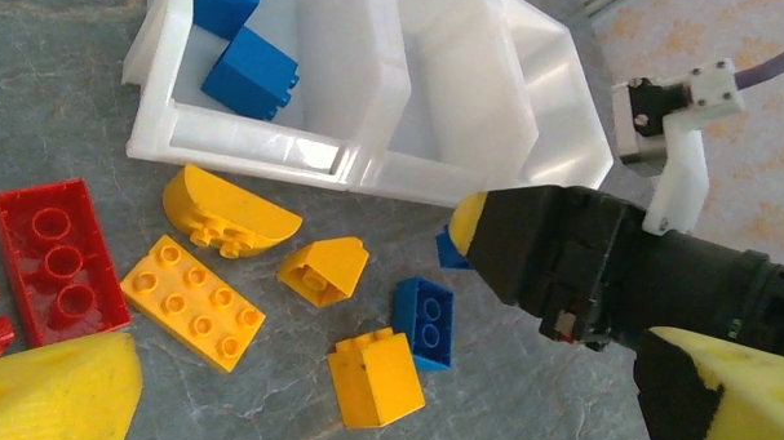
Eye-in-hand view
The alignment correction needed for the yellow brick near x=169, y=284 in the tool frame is 10 cm to the left and 7 cm down.
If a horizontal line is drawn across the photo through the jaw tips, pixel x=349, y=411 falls below it.
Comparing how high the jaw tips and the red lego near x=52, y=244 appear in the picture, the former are lower.
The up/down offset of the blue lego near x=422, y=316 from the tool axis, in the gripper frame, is 14 cm down.
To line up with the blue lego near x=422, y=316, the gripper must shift right.
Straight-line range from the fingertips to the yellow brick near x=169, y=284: 17 cm.
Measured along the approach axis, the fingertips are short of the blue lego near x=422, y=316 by 16 cm.
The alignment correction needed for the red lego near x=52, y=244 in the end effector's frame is 13 cm to the left and 4 cm down.
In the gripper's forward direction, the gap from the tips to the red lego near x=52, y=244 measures 9 cm.
